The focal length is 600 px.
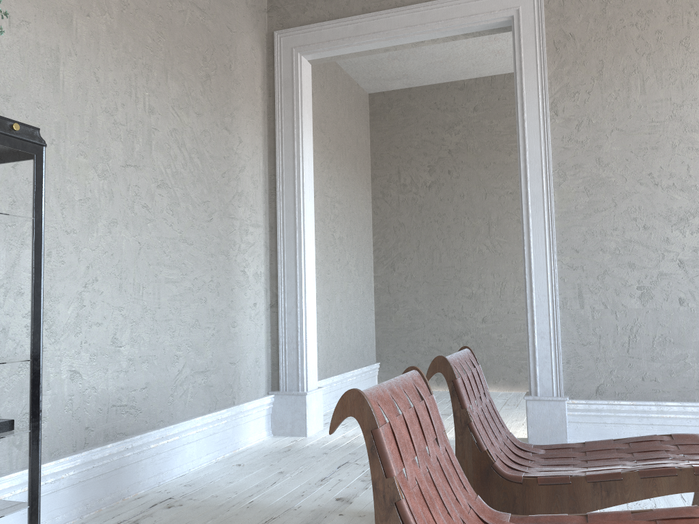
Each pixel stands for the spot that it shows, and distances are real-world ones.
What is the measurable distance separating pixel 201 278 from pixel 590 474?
249 centimetres

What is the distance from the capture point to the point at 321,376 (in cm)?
521

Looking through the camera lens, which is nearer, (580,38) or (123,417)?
(123,417)

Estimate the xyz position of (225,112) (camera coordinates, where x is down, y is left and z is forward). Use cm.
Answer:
(-99, 99, 398)

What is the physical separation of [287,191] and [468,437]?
2.78 m

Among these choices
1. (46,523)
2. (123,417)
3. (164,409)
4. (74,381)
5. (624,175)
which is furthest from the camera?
(624,175)

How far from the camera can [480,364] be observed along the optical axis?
624cm

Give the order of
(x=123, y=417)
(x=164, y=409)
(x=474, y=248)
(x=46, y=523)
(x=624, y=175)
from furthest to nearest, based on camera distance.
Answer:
(x=474, y=248) > (x=624, y=175) > (x=164, y=409) > (x=123, y=417) > (x=46, y=523)

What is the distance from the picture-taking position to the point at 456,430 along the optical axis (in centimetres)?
207

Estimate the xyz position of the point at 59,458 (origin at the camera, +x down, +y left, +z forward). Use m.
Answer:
(0.83, 1.34, 2.56)

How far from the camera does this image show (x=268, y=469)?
11.1ft

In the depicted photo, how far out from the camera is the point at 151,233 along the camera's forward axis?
3226 mm

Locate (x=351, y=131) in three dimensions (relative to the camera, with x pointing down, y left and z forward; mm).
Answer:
(-1348, 252, 6234)

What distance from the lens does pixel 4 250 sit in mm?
1701

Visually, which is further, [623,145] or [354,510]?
[623,145]

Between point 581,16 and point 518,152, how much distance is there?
942 mm

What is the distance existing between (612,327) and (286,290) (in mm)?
2205

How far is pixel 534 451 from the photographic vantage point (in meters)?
2.36

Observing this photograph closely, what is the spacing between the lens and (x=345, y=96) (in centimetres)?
613

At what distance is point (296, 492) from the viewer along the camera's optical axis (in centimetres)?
295

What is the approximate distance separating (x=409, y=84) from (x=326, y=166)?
1678 mm

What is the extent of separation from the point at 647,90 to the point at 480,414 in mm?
2538
